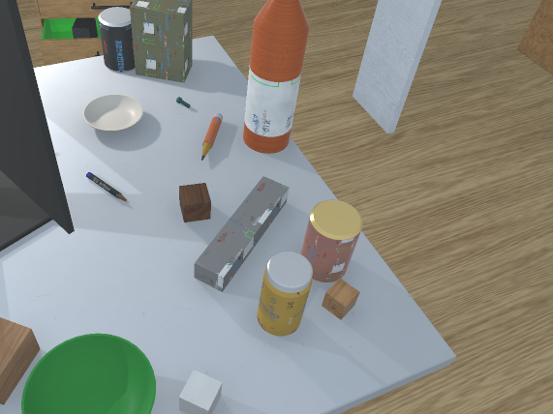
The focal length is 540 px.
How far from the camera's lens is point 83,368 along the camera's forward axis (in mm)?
671

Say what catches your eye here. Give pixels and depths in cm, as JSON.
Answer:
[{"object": "box", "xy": [240, 234], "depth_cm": 81.7}]

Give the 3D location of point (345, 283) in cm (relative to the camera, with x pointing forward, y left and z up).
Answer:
(78.3, -9.7, -11.0)

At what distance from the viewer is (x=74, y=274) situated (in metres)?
0.777

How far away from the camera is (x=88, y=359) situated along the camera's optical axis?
673 mm

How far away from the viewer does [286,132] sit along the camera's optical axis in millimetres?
986

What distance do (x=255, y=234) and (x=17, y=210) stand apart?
0.380 metres

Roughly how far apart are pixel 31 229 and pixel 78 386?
0.908ft

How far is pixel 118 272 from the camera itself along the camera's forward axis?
0.789m

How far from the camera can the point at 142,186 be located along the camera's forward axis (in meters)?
0.913

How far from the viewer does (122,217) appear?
0.861 metres

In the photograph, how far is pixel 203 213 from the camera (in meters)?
0.864

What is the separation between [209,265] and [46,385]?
0.264m

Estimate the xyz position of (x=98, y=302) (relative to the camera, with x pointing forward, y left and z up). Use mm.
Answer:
(750, 253, -136)
